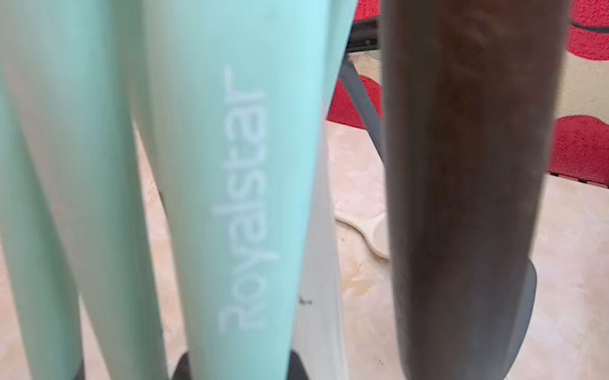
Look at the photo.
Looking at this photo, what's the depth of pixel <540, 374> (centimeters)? ~46.1 centimeters
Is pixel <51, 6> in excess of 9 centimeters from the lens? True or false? false
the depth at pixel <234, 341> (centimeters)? ~7.0 centimeters
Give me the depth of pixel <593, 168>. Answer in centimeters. ~70.2 centimeters
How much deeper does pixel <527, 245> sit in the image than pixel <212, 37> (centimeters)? ~2.5 centimeters
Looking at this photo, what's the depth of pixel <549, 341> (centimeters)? ~48.4 centimeters
